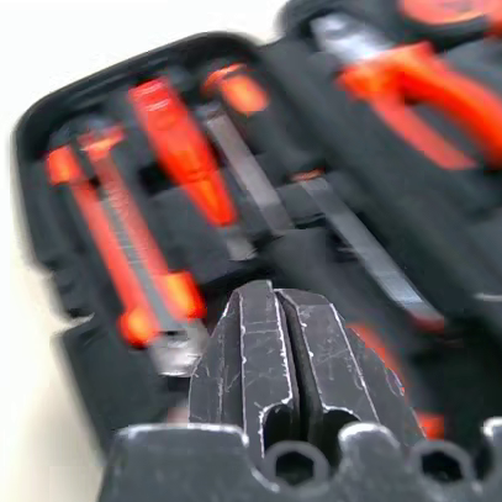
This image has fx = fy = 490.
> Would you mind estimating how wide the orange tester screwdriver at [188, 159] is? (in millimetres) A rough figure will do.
About 21 millimetres.
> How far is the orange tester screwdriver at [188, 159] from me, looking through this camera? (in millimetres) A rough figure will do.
About 232 millimetres.
